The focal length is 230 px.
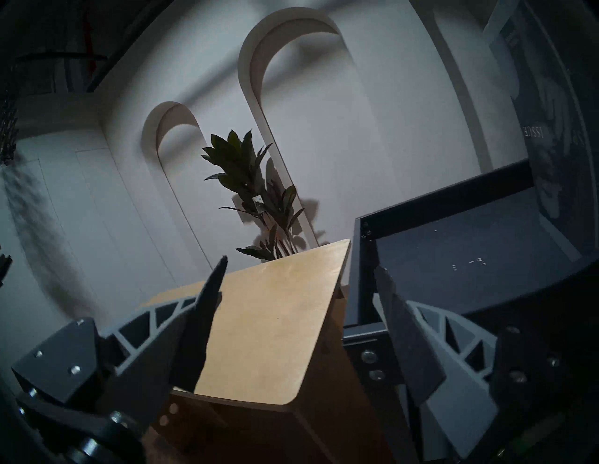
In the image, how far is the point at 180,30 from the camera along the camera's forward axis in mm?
1565

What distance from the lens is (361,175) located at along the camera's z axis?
1711 mm

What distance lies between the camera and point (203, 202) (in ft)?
7.42

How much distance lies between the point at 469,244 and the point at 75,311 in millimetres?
2496

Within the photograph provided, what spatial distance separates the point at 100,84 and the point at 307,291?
3200mm

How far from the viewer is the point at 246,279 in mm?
855

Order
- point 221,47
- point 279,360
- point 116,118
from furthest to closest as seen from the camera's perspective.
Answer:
1. point 116,118
2. point 221,47
3. point 279,360

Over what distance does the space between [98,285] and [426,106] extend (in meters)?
2.89

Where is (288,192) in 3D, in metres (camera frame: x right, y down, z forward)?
(-0.055, -0.297, 1.661)

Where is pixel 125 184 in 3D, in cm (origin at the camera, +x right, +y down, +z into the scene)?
(-186.3, -53.4, 227.5)

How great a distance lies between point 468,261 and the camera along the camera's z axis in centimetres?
27.3

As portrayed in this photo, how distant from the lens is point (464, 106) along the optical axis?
132.9cm

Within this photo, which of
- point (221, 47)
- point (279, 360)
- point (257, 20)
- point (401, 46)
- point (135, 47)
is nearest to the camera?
point (279, 360)

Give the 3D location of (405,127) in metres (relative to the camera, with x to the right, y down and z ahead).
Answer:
(0.683, -0.665, 1.344)

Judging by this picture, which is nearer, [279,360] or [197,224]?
[279,360]

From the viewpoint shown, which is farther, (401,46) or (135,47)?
(135,47)

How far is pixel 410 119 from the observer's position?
1.32 meters

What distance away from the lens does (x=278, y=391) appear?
0.991ft

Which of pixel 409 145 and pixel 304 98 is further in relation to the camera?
pixel 304 98

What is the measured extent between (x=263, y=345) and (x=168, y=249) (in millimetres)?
2360

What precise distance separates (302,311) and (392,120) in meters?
1.37

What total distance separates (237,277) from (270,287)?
30.5 cm

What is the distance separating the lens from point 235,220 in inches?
86.36
